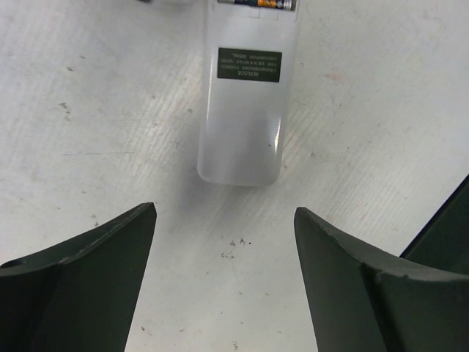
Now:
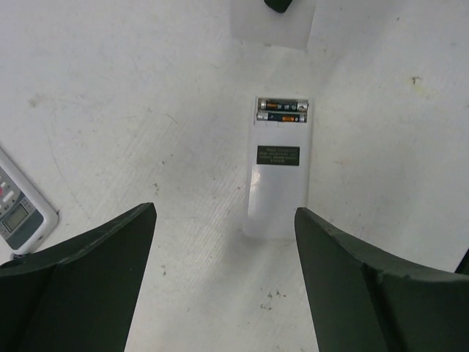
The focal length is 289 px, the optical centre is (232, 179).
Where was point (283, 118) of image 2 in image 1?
[260, 1]
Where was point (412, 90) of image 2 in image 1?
out of view
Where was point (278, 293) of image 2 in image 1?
[242, 241]
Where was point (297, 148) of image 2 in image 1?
[279, 54]
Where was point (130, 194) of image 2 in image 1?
[26, 119]
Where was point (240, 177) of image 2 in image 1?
[192, 94]
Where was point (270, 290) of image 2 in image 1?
[232, 237]
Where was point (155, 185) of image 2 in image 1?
[63, 105]
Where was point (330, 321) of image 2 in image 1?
on the gripper
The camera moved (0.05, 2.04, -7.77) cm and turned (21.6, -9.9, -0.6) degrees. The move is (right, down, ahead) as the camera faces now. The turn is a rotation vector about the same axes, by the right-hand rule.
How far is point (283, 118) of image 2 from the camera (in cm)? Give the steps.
In image 1: (260, 1)
Lens distortion: small
With the camera's turn undone = (260, 1) rotated by (-21.6, 9.9, 0.6) degrees = (306, 126)
Shift in x = 306 - 283 = 23 px
Pixels from centre = 306 - 232 = 74 px
Depth = (focal length × move right - pixels from centre × move ahead) / shift = (289 × 0.05 - 74 × (-7.77)) / 23 = (14.45 - (-574.98)) / 23 = 589.43 / 23 = 25.6 cm
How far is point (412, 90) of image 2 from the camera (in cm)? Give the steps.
In image 1: out of view, so can't triangulate
Estimated depth ≈ 25.9 cm
